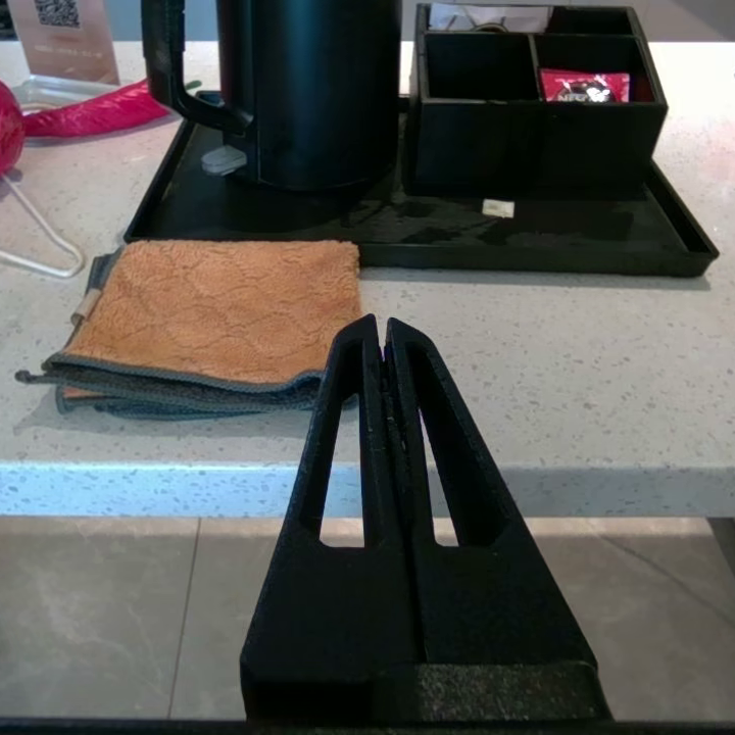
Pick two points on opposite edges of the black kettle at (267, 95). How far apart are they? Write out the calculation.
Real span ≈ 16.7 cm
Edge pixels: (152, 95), (397, 95)
Span in the image = 397 − 152 = 245 px
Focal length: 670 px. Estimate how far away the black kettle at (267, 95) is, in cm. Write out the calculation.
Depth = focal length × real span ÷ span in the image = 670 × 16.7 ÷ 245 = 45.7 cm
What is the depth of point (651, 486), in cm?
30.3
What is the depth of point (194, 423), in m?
0.31
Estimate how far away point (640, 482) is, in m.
0.30
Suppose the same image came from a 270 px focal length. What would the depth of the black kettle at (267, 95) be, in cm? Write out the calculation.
Depth = focal length × real span ÷ span in the image = 270 × 16.7 ÷ 245 = 18.4 cm
